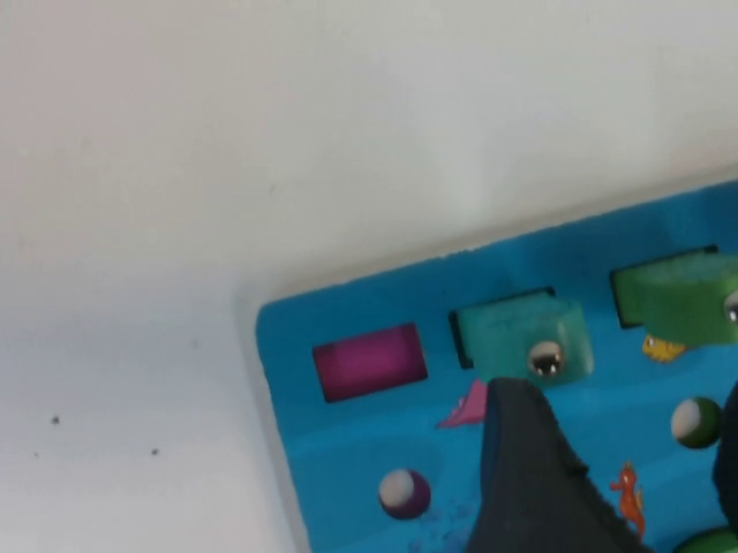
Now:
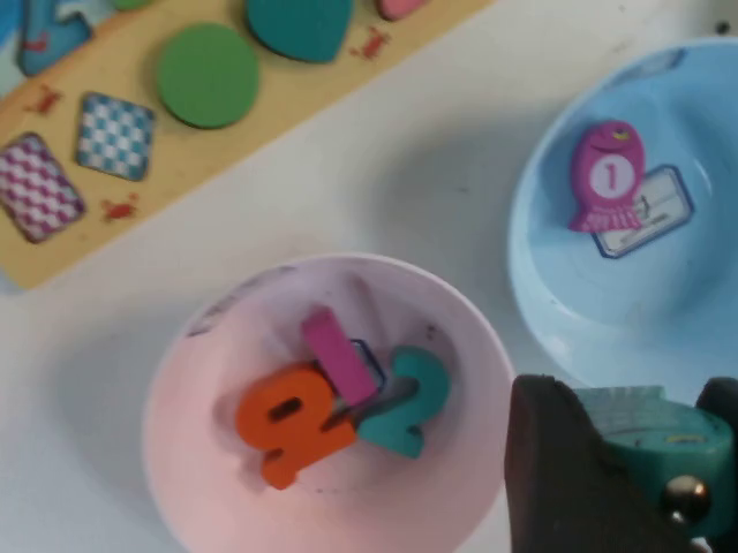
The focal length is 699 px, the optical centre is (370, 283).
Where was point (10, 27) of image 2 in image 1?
out of view
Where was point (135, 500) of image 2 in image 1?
out of view
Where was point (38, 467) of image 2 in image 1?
out of view
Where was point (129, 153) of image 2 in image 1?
out of view
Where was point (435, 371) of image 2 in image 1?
out of view
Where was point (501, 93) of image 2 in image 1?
out of view
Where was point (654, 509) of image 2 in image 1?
on the gripper
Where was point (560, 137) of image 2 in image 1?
out of view
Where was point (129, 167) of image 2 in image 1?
out of view
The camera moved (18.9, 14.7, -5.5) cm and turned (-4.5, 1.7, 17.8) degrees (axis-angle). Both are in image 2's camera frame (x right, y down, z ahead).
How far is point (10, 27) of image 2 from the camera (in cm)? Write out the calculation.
Same point in image 1: out of view, so can't triangulate
Estimated depth ~ 24.2 cm
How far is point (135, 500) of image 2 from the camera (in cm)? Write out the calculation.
Same point in image 1: out of view, so can't triangulate
Estimated depth ~ 27.4 cm
